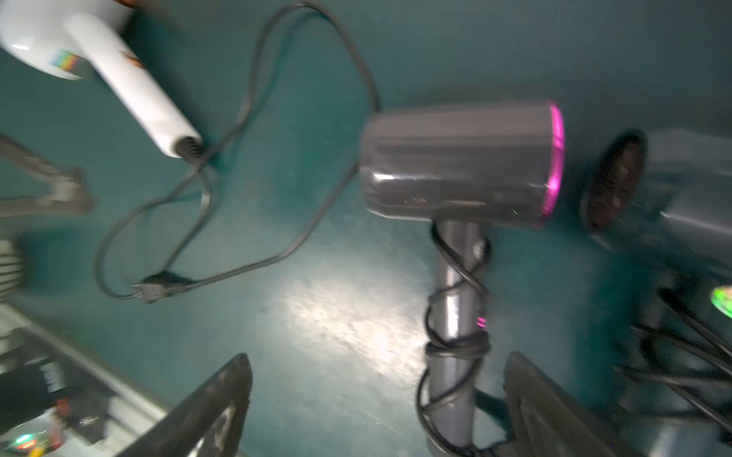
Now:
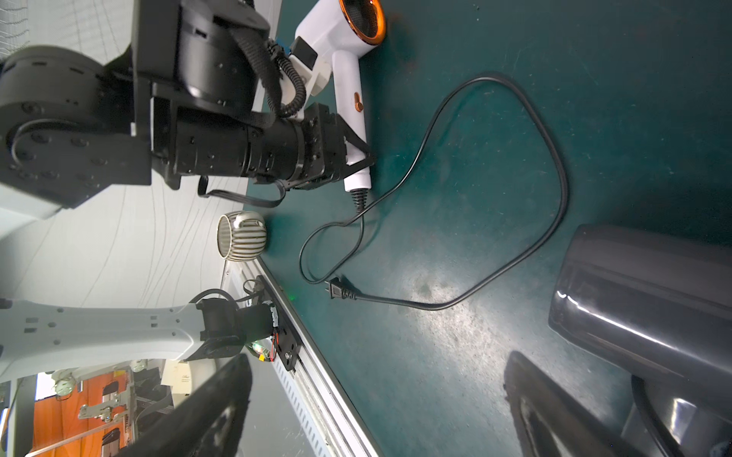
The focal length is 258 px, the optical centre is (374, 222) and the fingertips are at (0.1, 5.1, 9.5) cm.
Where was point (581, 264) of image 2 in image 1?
[377, 142]
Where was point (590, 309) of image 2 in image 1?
[391, 175]
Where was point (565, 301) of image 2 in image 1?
[371, 178]
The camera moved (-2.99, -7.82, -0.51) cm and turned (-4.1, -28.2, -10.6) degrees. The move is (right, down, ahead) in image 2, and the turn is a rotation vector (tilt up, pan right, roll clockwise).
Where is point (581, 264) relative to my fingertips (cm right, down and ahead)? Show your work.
Match in image 1: (377, 142)
Lens distortion: small
Without the rotation = (377, 142) rotated by (4.1, 28.2, 10.6) degrees = (539, 122)
Parallax in y = 122 - 264 = -142 px
Pixels from centre = 122 - 222 = -100 px
Depth = (focal length * move down - pixels from centre * move ahead) / parallax = (258 * (-7.82) - (-100) * (-0.51)) / (-142) = (-2017.56 - 51) / (-142) = -2068.56 / (-142) = 14.6 cm
Right of the camera ≈ 11.7 cm
Down from the camera ≈ 2.2 cm
From the fingertips = (right, down, depth) - fingertips = (11.7, 2.2, 14.6) - (0.1, 5.1, 9.5) = (11.6, -2.9, 5.1) cm
Is that point where the fingertips would close? no
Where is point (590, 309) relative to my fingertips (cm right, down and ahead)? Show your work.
Match in image 1: (391, 175)
Lens distortion: small
Without the rotation = (391, 175) rotated by (4.1, 28.2, 10.6) degrees = (549, 163)
Parallax in y = 163 - 309 = -146 px
Pixels from centre = 163 - 222 = -59 px
Depth = (focal length * move down - pixels from centre * move ahead) / parallax = (258 * (-7.82) - (-59) * (-0.51)) / (-146) = (-2017.56 - 30.09) / (-146) = -2047.65 / (-146) = 14.0 cm
Right of the camera ≈ 11.7 cm
Down from the camera ≈ 4.4 cm
From the fingertips = (right, down, depth) - fingertips = (11.7, 4.4, 14.0) - (0.1, 5.1, 9.5) = (11.6, -0.7, 4.5) cm
Is that point where the fingertips would close? no
